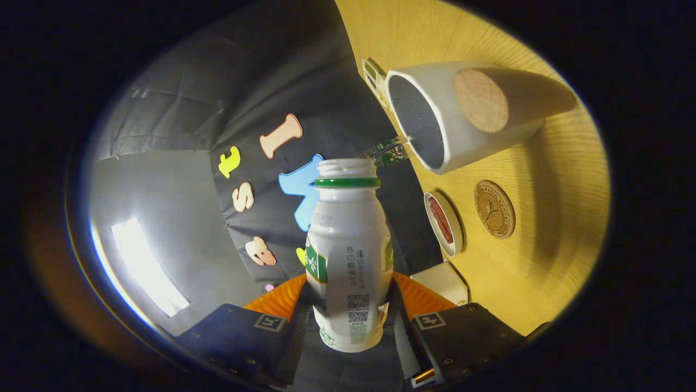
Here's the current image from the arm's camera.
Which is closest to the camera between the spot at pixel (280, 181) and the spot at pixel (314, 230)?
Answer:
spot at pixel (314, 230)
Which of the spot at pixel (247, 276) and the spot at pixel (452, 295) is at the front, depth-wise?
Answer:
spot at pixel (452, 295)
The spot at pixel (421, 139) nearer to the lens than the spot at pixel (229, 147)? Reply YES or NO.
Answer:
YES.
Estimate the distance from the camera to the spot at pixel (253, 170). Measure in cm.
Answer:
92.3
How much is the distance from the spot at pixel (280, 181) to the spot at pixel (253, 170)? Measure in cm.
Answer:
22.9
